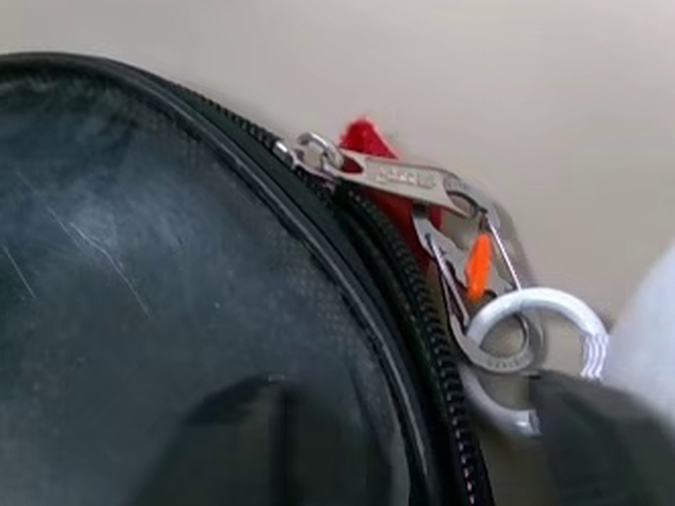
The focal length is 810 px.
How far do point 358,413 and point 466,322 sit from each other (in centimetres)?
2.2

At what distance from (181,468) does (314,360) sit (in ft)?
0.10

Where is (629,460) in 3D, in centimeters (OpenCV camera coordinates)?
(2.7, 1.9, 7.2)

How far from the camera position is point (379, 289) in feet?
0.33

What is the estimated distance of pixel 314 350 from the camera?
0.326 ft

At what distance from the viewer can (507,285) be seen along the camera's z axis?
0.12 metres

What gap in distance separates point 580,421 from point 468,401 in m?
0.02

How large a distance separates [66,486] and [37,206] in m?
0.04

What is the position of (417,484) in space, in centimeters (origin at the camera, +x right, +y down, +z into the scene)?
(0.9, 2.6, 8.7)

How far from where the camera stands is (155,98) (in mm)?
120

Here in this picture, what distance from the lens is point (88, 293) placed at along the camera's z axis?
111 millimetres

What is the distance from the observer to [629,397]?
0.08m

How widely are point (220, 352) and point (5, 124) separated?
55 mm

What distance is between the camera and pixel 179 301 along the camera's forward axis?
0.11 metres

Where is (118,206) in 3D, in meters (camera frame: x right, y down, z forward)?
(-0.031, -0.006, 0.116)

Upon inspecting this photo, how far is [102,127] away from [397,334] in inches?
2.25

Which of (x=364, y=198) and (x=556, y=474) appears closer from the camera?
(x=556, y=474)

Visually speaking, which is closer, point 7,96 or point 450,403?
point 450,403

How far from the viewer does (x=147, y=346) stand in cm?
10.6

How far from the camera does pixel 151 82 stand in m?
0.12
